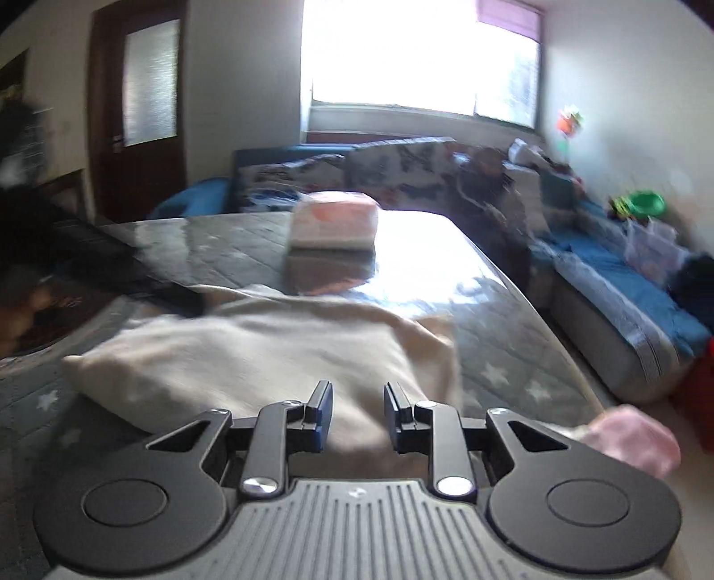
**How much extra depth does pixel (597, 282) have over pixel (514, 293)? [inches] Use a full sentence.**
The depth of pixel (597, 282) exceeds that of pixel (514, 293) by 32 inches.

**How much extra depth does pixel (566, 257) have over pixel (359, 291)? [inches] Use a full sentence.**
The depth of pixel (566, 257) exceeds that of pixel (359, 291) by 40 inches.

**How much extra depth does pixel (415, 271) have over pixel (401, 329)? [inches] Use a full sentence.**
The depth of pixel (415, 271) exceeds that of pixel (401, 329) by 6 inches.

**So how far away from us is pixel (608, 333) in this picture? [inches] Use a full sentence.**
The depth of pixel (608, 333) is 43 inches.

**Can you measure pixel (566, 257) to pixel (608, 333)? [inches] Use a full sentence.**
Between pixel (566, 257) and pixel (608, 333), the distance is 18 inches.

